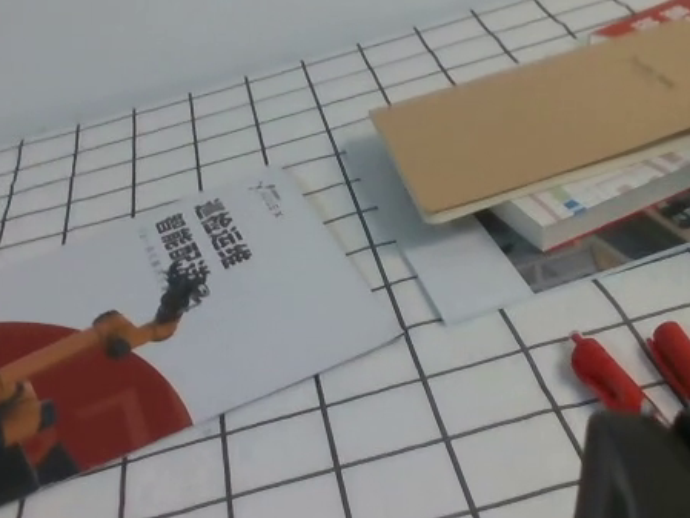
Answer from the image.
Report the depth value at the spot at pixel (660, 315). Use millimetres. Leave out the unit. 433
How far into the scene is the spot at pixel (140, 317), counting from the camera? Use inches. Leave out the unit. 20.4
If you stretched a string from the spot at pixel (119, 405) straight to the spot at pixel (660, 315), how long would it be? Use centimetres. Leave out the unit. 26.1
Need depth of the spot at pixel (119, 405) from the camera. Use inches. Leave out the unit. 18.2
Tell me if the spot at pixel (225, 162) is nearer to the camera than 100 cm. Yes
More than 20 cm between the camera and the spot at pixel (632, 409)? Yes
